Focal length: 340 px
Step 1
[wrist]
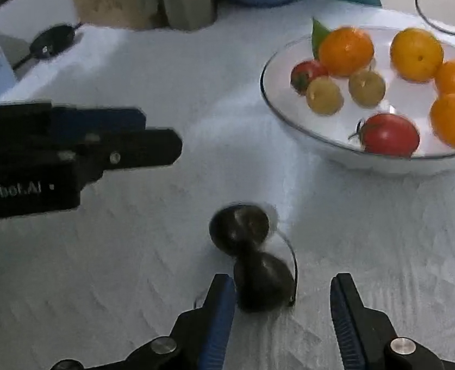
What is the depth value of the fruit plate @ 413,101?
I'd say 21.3 centimeters.
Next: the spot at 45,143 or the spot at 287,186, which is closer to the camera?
Closer: the spot at 45,143
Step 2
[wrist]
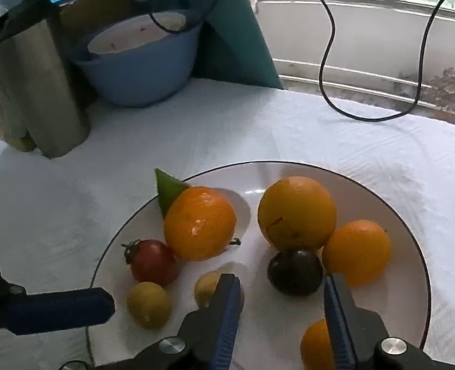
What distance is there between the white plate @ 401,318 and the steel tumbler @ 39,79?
Around 34.6 centimeters, point to point.
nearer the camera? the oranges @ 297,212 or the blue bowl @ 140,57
The oranges is nearer the lens.
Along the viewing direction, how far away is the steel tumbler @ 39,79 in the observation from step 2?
Its depth is about 27.9 centimeters.
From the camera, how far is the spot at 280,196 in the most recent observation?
Its depth is about 17.3 centimeters.
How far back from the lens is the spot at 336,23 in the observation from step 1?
Roughly 34.6 centimeters.
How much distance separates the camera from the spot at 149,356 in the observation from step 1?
7.5 centimeters or so.
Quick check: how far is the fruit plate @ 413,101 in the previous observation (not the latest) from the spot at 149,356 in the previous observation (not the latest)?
About 23.2 centimeters, straight-line.
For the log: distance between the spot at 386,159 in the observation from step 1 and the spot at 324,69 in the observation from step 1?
My estimate is 10.4 centimeters.
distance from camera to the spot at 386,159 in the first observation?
That's 14.9 centimeters.
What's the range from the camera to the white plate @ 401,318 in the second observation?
About 13.2 centimeters.
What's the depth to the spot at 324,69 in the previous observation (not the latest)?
Its depth is about 22.4 centimeters.
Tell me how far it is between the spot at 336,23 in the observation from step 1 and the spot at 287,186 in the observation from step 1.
I get 26.3 centimeters.
